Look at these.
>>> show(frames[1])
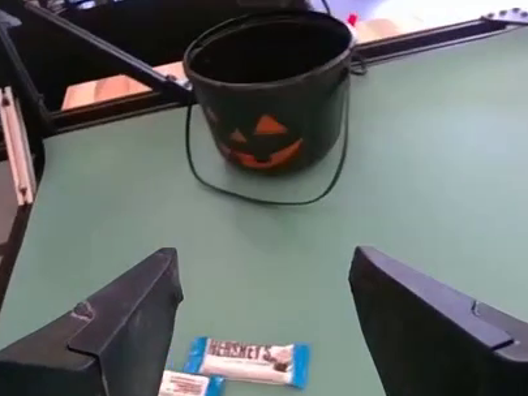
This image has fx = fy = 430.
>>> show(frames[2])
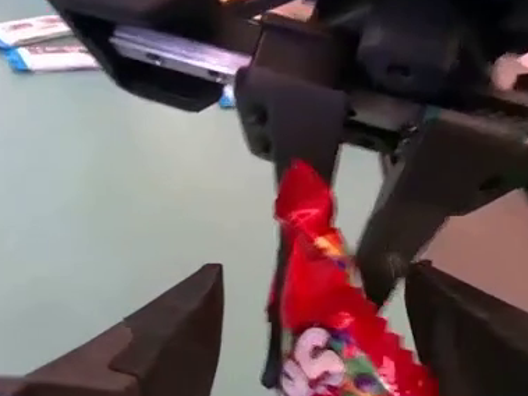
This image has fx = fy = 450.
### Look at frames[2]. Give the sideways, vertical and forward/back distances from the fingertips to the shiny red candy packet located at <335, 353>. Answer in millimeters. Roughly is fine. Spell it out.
Right two millimetres, down five millimetres, back twenty millimetres

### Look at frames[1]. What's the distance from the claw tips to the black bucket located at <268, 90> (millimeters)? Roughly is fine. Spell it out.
Two hundred ninety-eight millimetres

